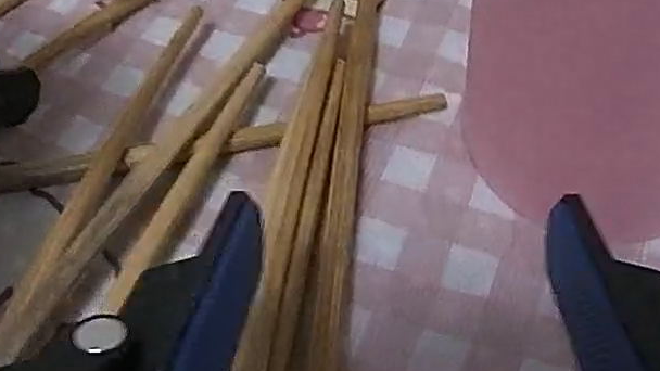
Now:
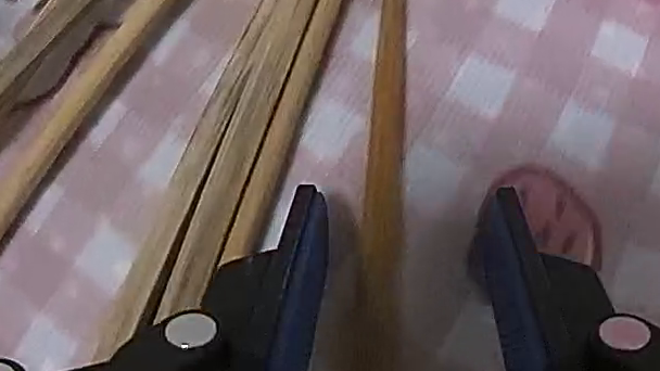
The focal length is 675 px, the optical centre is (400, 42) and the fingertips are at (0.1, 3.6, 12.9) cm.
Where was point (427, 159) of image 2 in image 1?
out of view
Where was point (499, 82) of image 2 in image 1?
[455, 353]
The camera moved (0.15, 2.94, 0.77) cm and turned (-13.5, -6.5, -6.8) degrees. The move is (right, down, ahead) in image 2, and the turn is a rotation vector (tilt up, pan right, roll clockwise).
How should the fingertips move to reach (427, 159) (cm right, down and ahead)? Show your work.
Match in image 1: out of view, so can't triangulate
Depth ≈ 13.6 cm
Right of the camera = (x − centre x) × depth ÷ focal length = (427 − 400) × 13.6 ÷ 675 = 0.5 cm
Down from the camera = (y − centre y) × depth ÷ focal length = (159 − 42) × 13.6 ÷ 675 = 2.4 cm
Offset = (right, down, depth) − fingertips = (0.5, 2.4, 13.6) − (0.1, 3.6, 12.9) = (0.4, -1.2, 0.7) cm
Between the fingers? maybe
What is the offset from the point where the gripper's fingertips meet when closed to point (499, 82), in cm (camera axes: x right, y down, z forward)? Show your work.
Match in image 1: (455, 353)
Lens distortion: too large to triangulate
Depth ≈ 14.6 cm
Right of the camera = (x − centre x) × depth ÷ focal length = (499 − 400) × 14.6 ÷ 675 = 2.1 cm
Down from the camera = (y − centre y) × depth ÷ focal length = (82 − 42) × 14.6 ÷ 675 = 0.9 cm
Offset = (right, down, depth) − fingertips = (2.1, 0.9, 14.6) − (0.1, 3.6, 12.9) = (2.0, -2.7, 1.7) cm
Between the fingers? no
